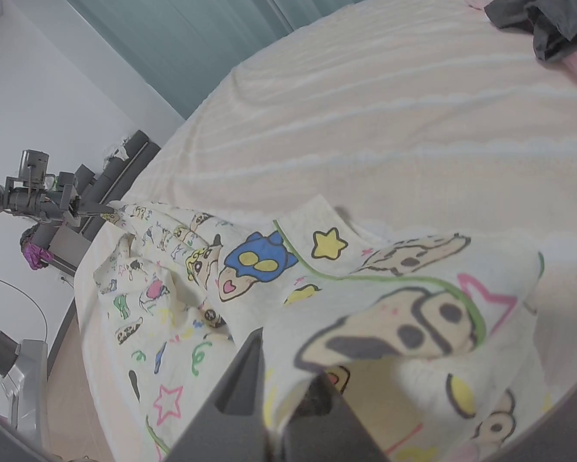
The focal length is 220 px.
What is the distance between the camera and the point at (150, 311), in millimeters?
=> approx. 195 mm
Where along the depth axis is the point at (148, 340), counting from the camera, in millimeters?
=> approx. 169 mm
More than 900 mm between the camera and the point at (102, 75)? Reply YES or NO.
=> YES
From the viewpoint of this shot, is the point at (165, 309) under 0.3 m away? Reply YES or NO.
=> YES
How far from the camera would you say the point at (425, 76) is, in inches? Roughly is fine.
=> approx. 8 in
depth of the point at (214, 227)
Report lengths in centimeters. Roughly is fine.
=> approx. 21 cm
